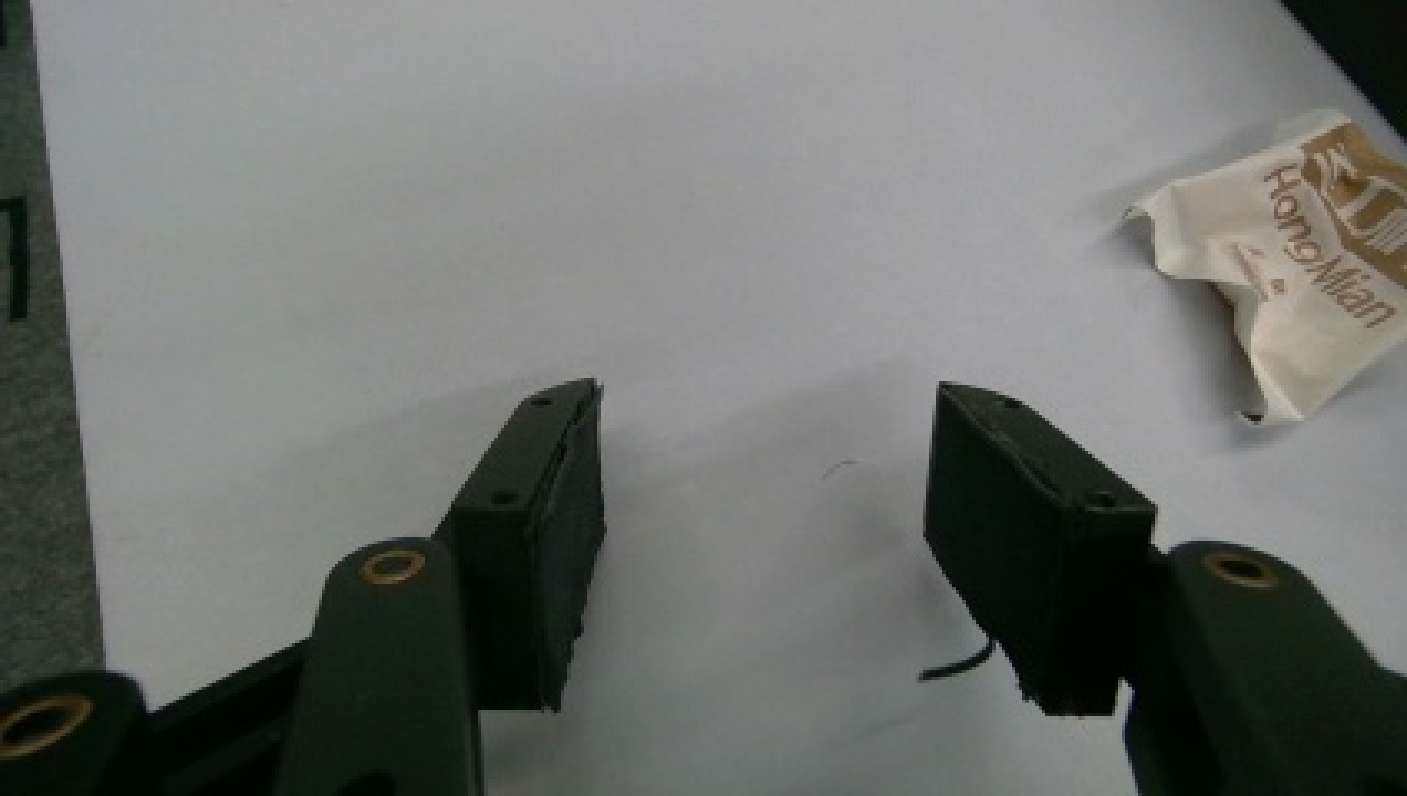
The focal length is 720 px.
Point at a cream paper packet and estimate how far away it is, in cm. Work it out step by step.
Position in the image: (1282, 227)
Opposite edges: (1243, 159), (1370, 362)
Size in pixels = √((1370 − 1243)² + (362 − 159)²) = 239 px
Physical size ≈ 4.0 cm
Distance = focal length × physical size ÷ size in pixels = 720 × 4.0 ÷ 239 = 12.1 cm
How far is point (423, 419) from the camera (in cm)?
11.1
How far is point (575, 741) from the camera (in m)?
0.098
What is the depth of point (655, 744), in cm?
9.9
